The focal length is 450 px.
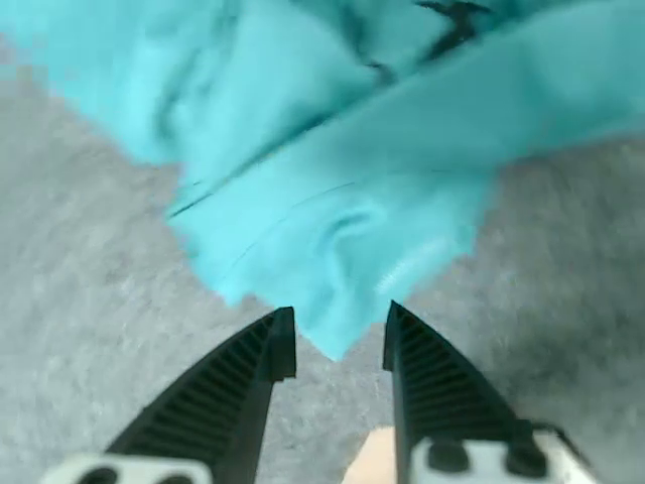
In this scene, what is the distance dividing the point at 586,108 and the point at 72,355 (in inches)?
11.13

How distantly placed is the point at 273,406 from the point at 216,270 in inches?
3.34

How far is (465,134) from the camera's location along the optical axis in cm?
19.1

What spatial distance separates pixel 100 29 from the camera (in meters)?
0.208

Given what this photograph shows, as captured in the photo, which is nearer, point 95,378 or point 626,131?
point 626,131

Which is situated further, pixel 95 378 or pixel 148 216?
pixel 95 378

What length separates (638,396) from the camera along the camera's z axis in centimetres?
22.5

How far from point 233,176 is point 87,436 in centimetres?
18.2

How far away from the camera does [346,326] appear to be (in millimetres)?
222

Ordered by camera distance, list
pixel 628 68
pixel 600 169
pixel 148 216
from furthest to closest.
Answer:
pixel 148 216 > pixel 600 169 > pixel 628 68

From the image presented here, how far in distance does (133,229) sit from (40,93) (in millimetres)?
77

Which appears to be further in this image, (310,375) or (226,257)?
(310,375)

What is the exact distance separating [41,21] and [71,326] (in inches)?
6.01

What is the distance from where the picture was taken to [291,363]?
12.2 centimetres

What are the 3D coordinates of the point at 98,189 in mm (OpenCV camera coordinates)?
(-111, -27, 228)

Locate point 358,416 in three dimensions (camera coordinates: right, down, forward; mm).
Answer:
(20, 93, 244)

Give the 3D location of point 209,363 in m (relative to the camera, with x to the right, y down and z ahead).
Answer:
(-0.026, 0.028, 0.104)

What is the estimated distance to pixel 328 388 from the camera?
24.3 centimetres

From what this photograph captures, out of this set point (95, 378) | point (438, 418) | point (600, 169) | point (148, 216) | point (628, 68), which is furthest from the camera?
point (95, 378)

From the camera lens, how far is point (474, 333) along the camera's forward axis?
0.229 m

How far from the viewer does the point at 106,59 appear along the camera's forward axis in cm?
21.1

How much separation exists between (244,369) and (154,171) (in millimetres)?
149

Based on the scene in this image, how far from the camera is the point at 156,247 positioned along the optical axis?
23.3 cm
